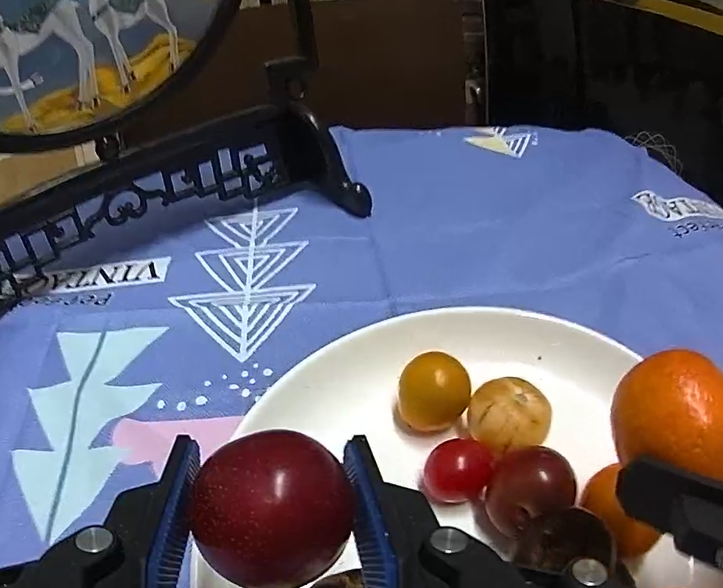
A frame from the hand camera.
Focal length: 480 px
(1) Please tell me the depth of the point at (470, 494) as seen from the camera. [cm] Answer in JSON.
Solution: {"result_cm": 19.2}
(2) Is the white plate at pixel (574, 332) at a shallower depth than the red plum at pixel (271, 508)? Answer in JSON.
Solution: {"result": false}
(3) The point at (610, 292) and the white plate at pixel (574, 332): distance? [cm] Answer in JSON.
Solution: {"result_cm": 10.4}
(4) The point at (411, 198) is how far from the camera? [cm] Answer in JSON.
Solution: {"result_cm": 44.3}
(5) The point at (610, 292) closer than 50cm to the lens? Answer in JSON.
Solution: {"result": true}
